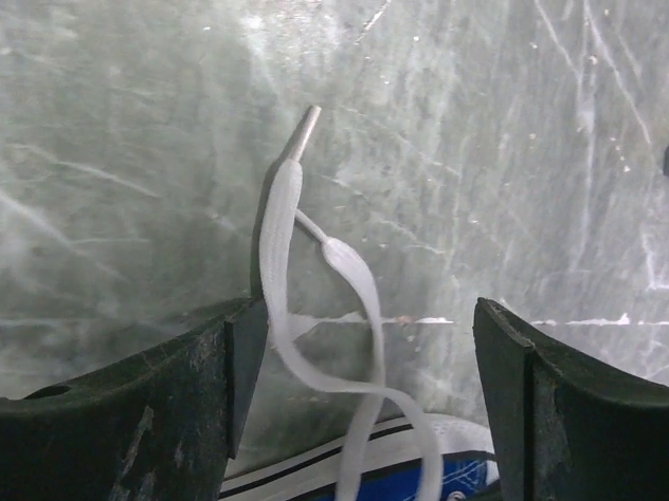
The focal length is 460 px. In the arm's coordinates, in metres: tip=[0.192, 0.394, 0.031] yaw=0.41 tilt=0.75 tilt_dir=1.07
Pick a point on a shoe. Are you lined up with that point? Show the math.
Shoe: pixel (293, 483)
Going straight down, the gripper lands at: (329, 280)
Error right in the image ≈ -0.030 m
Error up in the image ≈ -0.071 m
Image right, in the arm's axes = (cos(yaw), sin(yaw)) = (cos(0.41), sin(0.41)) = (0.917, 0.399)
Image up, in the arm's axes = (-sin(yaw), cos(yaw)) = (-0.399, 0.917)
Move = error right × image right + error up × image up = -0.030 × (0.917, 0.399) + (-0.071) × (-0.399, 0.917) = (0.001, -0.077) m
New position = tip + move = (0.192, 0.394) + (0.001, -0.077) = (0.193, 0.317) m
Distance to move = √(0.001² + (-0.077)²) = 0.077 m
Lined up (within 0.02 m)? 0.077 ≥ 0.02, so no
